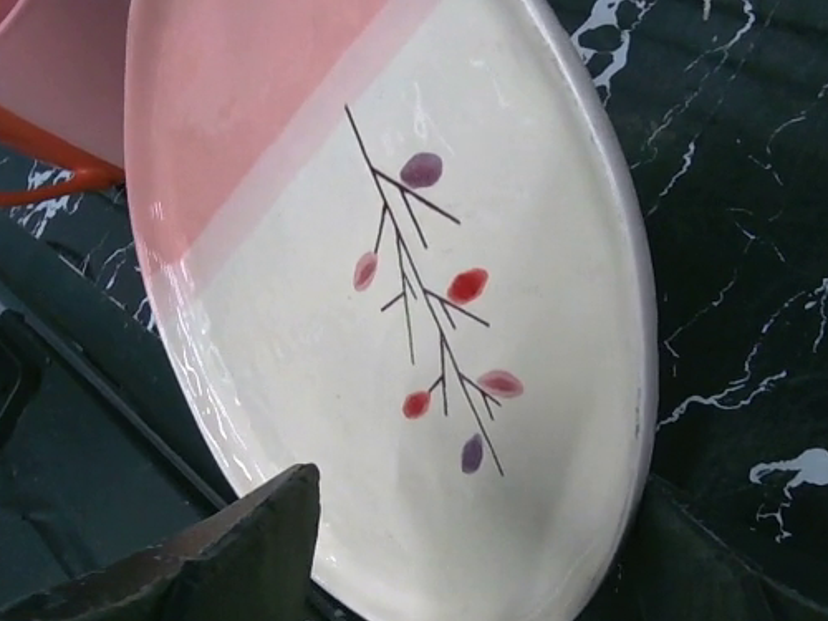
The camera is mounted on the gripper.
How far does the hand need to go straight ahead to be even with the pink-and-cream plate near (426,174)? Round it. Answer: Roughly 5 cm ahead of the tips.
